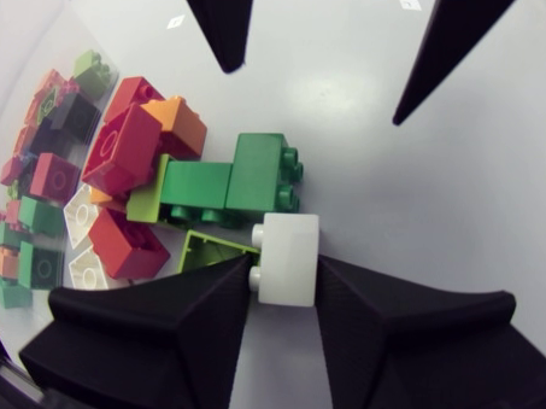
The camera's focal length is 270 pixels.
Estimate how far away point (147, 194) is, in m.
0.11
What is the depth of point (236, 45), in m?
0.10
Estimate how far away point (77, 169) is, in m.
0.17
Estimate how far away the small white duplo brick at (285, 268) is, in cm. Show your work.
Actual span: about 3.3 cm
Edges: (284, 306), (287, 213)
Apparent span = sqrt((287 - 284)^2 + (306 - 213)^2) = 93 px
Distance = focal length * actual span / apparent span = 270 * 3.3 / 93 = 9.6 cm
